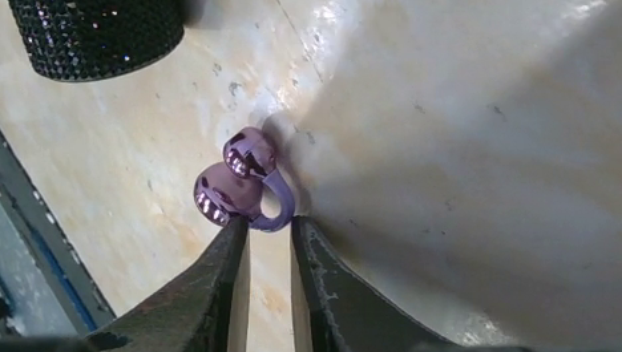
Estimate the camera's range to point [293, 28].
4.7 inches
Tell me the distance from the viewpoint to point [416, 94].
4.1 inches
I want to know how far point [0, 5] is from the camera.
10.4 inches
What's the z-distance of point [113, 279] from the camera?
12.9 inches
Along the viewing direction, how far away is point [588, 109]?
3.2 inches
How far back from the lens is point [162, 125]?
7.5 inches
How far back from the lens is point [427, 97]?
4.0 inches
